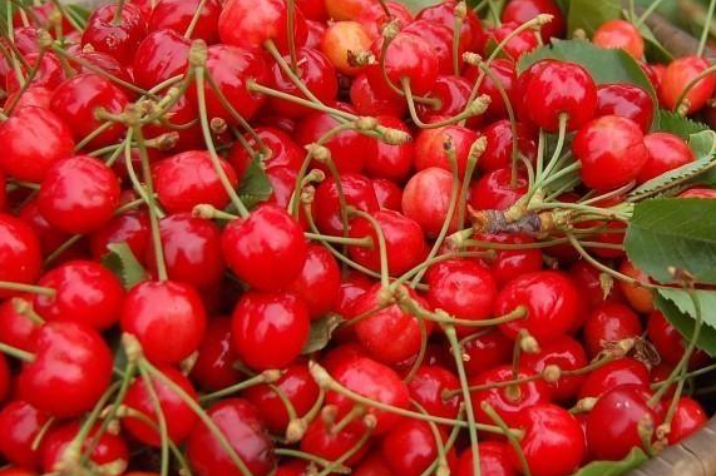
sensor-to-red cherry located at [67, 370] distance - 43.4 centimetres
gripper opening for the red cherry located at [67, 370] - 2.0 centimetres
